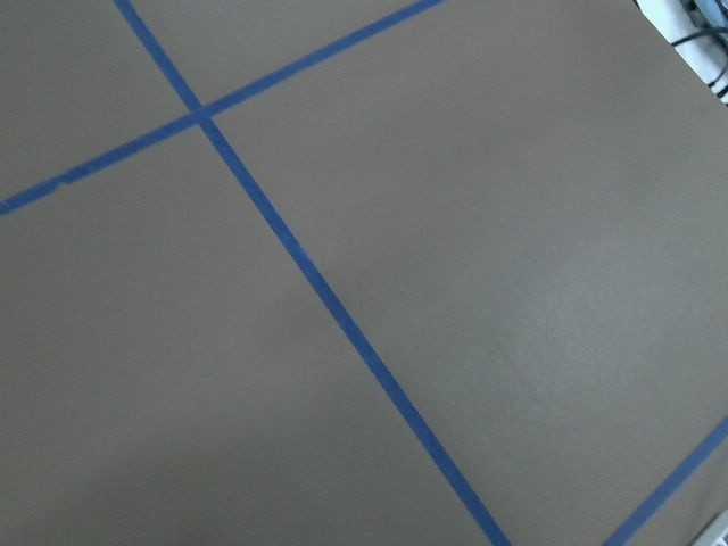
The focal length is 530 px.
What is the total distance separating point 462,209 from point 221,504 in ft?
0.83

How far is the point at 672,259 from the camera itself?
0.41 metres

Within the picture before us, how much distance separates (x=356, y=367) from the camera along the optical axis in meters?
0.34

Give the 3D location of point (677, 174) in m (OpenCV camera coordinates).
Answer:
(0.258, -0.080, 0.435)

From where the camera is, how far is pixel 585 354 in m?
0.37

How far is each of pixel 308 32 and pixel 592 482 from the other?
38.5cm

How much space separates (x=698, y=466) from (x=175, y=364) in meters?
0.36

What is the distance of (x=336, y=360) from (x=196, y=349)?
87 millimetres

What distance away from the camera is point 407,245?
1.223 feet

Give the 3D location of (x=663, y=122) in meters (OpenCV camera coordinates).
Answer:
(0.255, -0.127, 0.449)

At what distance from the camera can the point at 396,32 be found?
0.43 meters

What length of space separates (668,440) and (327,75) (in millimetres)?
361

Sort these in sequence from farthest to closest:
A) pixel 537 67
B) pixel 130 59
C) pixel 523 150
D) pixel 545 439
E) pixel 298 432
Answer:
pixel 537 67 → pixel 523 150 → pixel 130 59 → pixel 545 439 → pixel 298 432

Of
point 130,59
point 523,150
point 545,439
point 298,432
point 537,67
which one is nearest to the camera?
point 298,432

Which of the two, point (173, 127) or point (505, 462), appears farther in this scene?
point (173, 127)

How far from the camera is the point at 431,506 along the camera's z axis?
0.32 metres

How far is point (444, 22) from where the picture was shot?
1.441 feet

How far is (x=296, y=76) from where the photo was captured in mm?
398

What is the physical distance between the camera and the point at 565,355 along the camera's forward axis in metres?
0.37

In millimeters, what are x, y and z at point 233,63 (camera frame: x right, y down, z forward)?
(-98, -155, 392)

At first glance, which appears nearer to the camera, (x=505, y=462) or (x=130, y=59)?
(x=505, y=462)

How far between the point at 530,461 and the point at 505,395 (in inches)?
1.73

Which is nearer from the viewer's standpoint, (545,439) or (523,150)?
(545,439)
